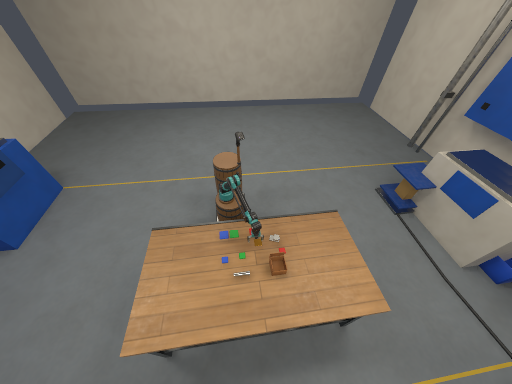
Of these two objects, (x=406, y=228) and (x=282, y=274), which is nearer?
(x=282, y=274)

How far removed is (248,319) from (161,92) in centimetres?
657.5

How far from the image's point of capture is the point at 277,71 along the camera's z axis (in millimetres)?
5945

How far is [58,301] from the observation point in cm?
226.8

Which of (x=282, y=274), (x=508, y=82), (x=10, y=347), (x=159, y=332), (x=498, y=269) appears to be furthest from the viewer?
(x=508, y=82)

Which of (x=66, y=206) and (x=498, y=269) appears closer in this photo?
(x=498, y=269)

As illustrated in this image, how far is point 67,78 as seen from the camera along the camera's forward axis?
5.33 m

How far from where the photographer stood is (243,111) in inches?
230.20

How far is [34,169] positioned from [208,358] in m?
3.71

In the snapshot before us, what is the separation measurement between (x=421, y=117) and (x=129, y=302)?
21.897 ft

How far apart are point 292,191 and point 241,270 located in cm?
215.6

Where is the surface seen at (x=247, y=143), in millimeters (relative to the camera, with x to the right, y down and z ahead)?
(-203, -1156, 4661)

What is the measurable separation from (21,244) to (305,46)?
7355mm

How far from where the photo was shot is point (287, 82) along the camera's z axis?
20.382 ft

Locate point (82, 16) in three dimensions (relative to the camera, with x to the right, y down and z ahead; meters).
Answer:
(-4.025, -4.072, 4.536)

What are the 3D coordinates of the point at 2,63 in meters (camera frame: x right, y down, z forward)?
(-4.979, -2.524, 3.840)

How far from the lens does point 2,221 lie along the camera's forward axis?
254.0cm

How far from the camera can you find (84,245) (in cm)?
275.5

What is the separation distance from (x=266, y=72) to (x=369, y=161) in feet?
13.15

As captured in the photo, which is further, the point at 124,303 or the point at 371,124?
the point at 371,124

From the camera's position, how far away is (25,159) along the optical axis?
2891 millimetres

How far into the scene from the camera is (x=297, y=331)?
2133 millimetres

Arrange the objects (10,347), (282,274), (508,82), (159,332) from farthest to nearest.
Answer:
(508,82) > (10,347) > (282,274) > (159,332)
